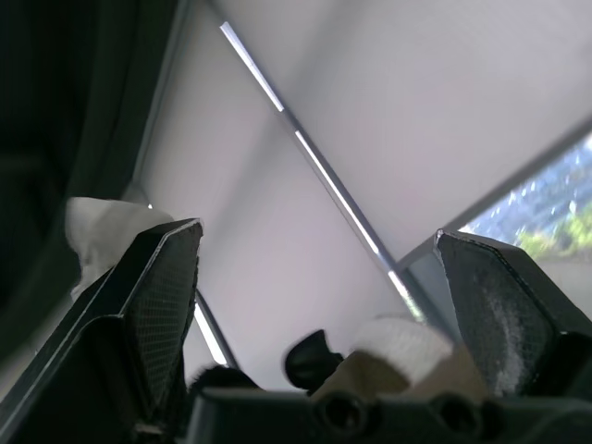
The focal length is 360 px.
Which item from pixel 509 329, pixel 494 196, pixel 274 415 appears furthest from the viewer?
pixel 494 196

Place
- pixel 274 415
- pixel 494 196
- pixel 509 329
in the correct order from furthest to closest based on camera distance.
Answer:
pixel 494 196, pixel 509 329, pixel 274 415

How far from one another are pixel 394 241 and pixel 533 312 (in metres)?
1.088

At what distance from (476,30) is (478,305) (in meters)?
0.983

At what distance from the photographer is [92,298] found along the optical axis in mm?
64

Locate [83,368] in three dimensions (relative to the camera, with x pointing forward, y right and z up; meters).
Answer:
(0.059, -0.036, -0.024)

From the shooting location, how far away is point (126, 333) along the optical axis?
0.205 feet

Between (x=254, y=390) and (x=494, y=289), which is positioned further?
(x=494, y=289)

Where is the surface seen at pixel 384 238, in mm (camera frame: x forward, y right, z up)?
(1145, 278, -47)

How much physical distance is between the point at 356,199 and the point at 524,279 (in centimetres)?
114.4

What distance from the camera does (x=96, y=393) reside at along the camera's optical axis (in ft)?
0.202

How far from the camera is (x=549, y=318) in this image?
0.062 m

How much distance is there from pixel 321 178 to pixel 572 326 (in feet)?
4.034

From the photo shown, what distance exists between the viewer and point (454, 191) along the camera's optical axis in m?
0.974

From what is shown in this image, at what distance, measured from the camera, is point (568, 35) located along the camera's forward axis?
0.745 metres

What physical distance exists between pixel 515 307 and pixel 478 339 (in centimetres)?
1.5

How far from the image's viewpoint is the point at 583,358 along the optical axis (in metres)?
0.060

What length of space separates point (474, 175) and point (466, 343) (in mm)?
961

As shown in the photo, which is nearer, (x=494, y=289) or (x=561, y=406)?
(x=561, y=406)

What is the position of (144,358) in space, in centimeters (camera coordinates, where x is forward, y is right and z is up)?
(6.7, -2.9, -2.5)

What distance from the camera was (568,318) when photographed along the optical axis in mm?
62

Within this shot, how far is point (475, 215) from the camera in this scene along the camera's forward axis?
948 mm
